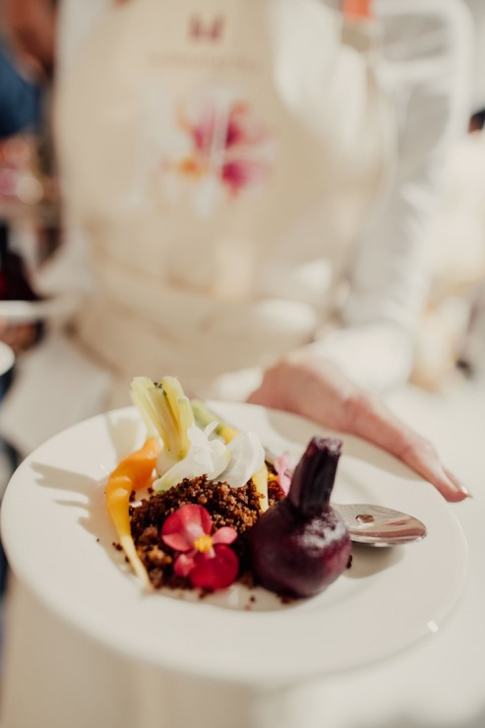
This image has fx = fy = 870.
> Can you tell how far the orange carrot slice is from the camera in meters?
Depth: 0.463m.
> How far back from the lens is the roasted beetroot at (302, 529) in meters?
Estimated at 0.430m.
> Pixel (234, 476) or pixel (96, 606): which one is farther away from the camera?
Pixel (234, 476) is the more distant one.
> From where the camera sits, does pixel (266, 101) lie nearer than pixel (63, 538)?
No
